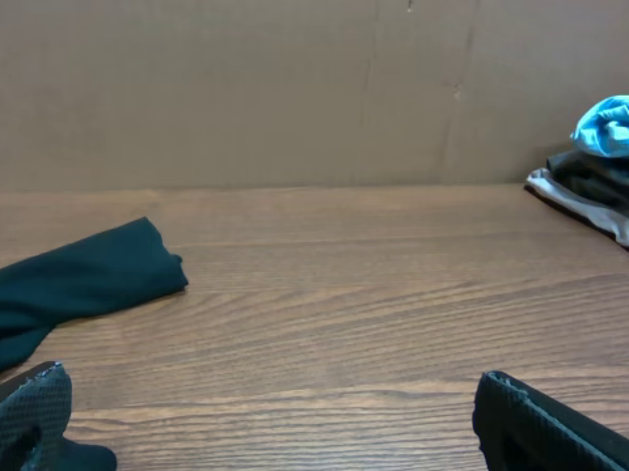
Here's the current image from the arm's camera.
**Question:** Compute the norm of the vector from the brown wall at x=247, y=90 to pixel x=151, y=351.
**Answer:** Somewhere around 36.8 cm.

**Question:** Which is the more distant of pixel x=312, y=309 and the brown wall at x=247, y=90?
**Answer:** That would be the brown wall at x=247, y=90.

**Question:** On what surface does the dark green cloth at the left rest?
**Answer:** On the wood-grain surface

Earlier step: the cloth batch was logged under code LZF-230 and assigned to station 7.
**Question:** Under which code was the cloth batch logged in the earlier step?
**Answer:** LZF-230

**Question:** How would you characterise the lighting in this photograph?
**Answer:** The lighting is soft and fairly even, without harsh shadows.

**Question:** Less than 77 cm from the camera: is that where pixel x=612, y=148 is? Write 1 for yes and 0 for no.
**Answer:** 1

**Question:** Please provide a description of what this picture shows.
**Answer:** The picture shows a wood-grain surface in front of a plain brownish wall, with a folded dark green cloth at the left, a blue item above black and white material at the right, and dark gripper parts at the lower corners.

